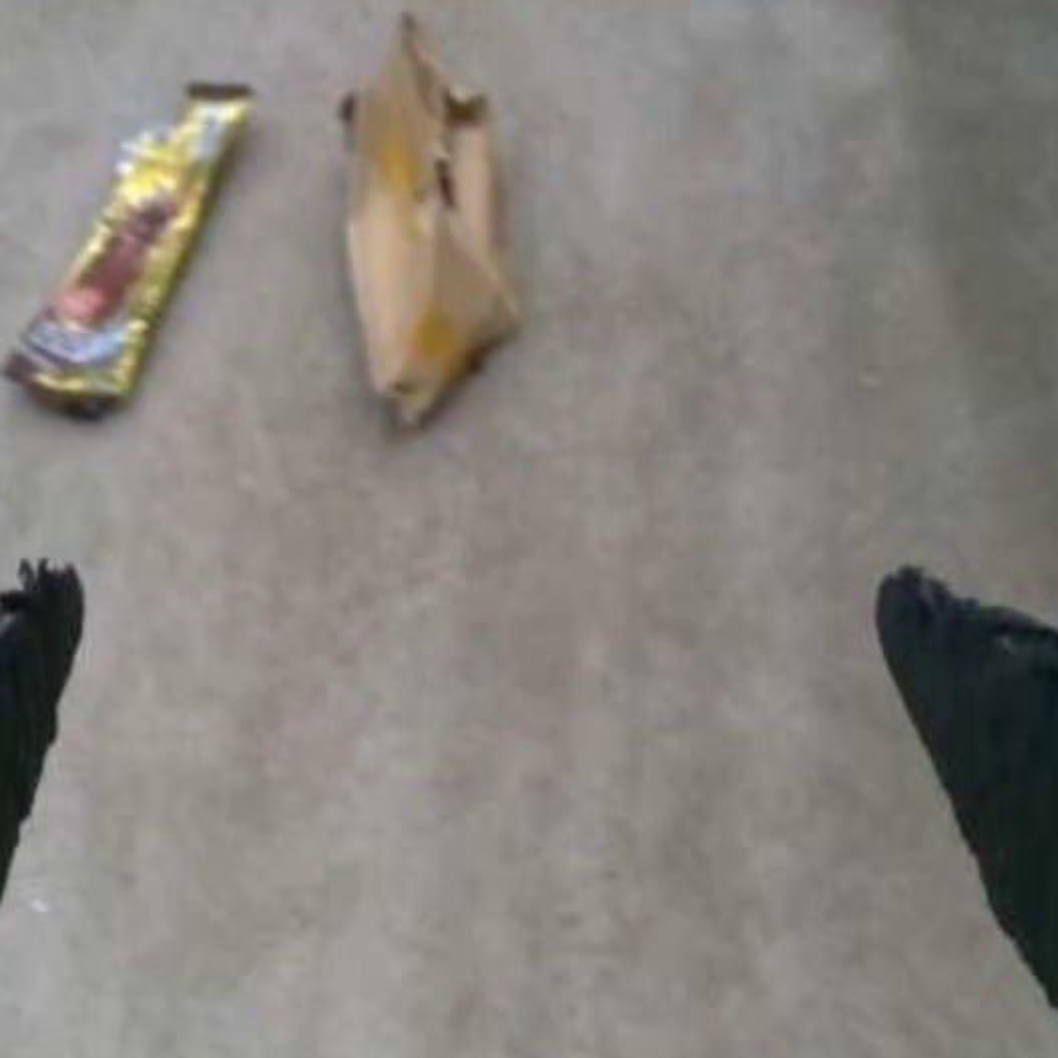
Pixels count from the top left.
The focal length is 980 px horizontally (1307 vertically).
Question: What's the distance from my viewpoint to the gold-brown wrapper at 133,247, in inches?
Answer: That's 23.3 inches.

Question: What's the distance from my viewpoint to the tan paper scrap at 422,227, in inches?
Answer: That's 19.0 inches.

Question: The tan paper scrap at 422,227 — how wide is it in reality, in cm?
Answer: Around 9.1 centimetres, I'd say.

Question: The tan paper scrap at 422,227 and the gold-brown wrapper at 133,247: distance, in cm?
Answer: Approximately 20.6 centimetres.

